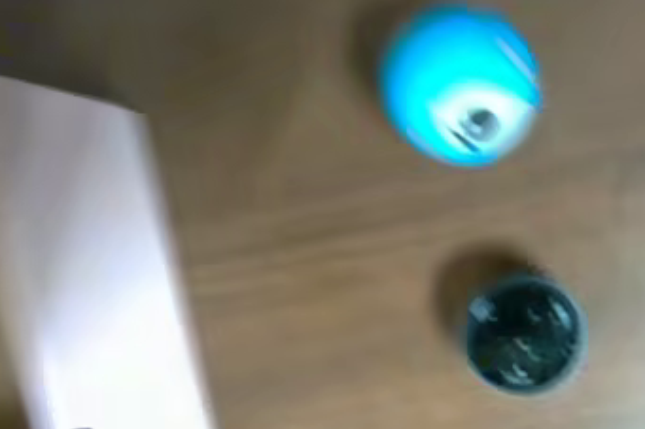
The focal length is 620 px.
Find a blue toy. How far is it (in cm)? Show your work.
Location: (458, 65)
Edge pixels: (404, 27), (519, 142)
Apparent size = √((519 - 404)² + (142 - 27)²) = 163 px
True size ≈ 6.3 cm
Distance from the camera = focal length × true size / apparent size = 620 × 6.3 / 163 = 24.0 cm
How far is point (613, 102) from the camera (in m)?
0.27
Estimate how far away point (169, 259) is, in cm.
30.9
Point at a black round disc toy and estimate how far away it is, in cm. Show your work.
Location: (526, 326)
Edge pixels: (525, 274), (525, 394)
Apparent size = 394 - 274 = 120 px
True size ≈ 5.0 cm
Distance from the camera = focal length × true size / apparent size = 620 × 5.0 / 120 = 25.8 cm
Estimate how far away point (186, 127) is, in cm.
30.4
